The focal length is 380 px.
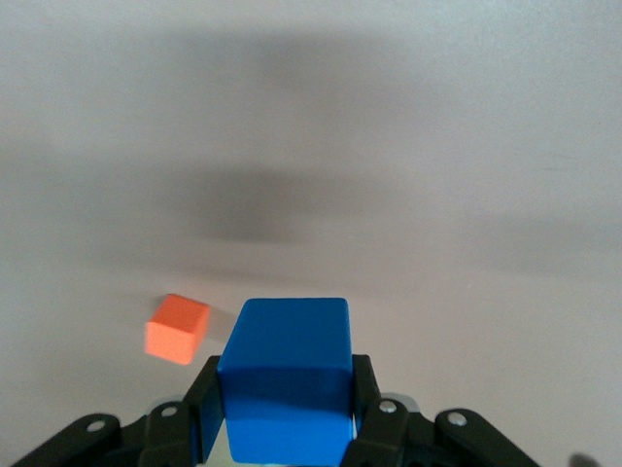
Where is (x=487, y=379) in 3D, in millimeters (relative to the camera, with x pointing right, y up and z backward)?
(196, -163, -421)

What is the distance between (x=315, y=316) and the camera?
6.34 inches

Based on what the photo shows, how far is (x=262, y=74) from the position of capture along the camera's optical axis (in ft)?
0.983

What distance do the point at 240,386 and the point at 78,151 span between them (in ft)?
1.087

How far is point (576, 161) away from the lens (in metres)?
0.293

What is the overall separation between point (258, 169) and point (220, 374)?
23.2cm

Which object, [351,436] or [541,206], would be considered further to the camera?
[541,206]

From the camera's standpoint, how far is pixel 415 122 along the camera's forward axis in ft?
0.980

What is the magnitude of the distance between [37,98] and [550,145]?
44.3cm

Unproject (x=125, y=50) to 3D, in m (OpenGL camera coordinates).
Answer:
(-0.154, 0.152, -0.306)

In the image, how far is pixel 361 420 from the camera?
0.397 feet

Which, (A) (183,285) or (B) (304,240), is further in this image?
(A) (183,285)

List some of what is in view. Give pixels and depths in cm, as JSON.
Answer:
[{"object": "blue block", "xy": [287, 372], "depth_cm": 13.2}, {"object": "orange-red cube", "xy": [177, 330], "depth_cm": 39.5}]

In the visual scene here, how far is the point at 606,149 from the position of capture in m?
0.285

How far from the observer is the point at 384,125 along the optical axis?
0.997 ft

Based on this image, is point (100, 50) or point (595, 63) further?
point (100, 50)

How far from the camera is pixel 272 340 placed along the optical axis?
0.147 metres

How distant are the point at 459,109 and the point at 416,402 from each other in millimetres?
345
